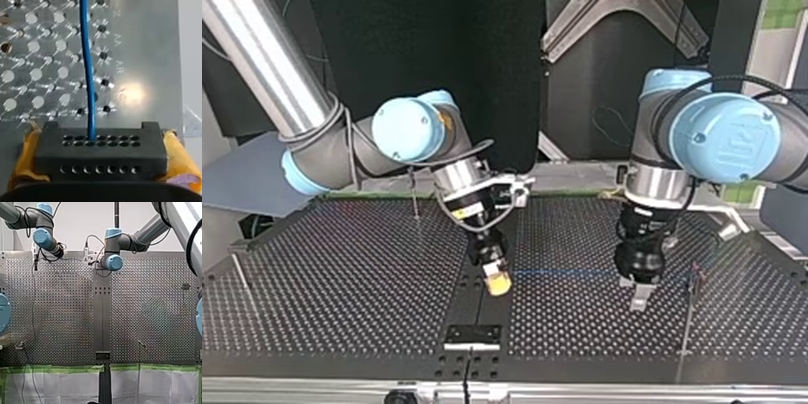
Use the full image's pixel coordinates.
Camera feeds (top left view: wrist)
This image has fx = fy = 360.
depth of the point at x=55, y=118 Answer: about 26.4 centimeters
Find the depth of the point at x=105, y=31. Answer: about 26.8 centimeters
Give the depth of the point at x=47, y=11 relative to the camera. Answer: about 25.7 centimeters
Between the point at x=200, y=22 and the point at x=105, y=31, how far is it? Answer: about 9.0 centimeters
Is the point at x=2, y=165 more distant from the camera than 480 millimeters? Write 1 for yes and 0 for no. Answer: 0
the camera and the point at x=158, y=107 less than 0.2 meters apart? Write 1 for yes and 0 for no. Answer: 0
